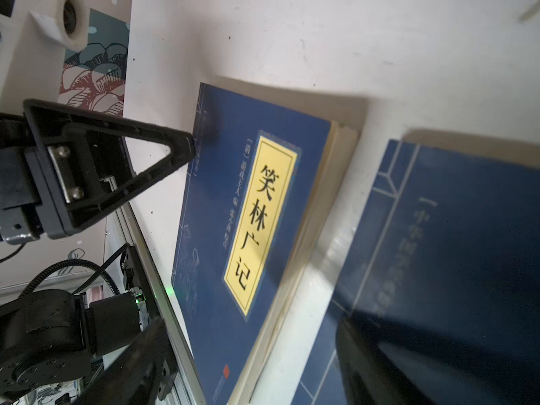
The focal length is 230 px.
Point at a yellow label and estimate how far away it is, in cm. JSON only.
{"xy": [274, 161], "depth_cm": 11.2}
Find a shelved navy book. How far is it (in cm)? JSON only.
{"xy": [457, 283], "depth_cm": 6.9}
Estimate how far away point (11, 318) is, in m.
0.23
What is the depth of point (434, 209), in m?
0.07
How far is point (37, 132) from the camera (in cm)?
11.2
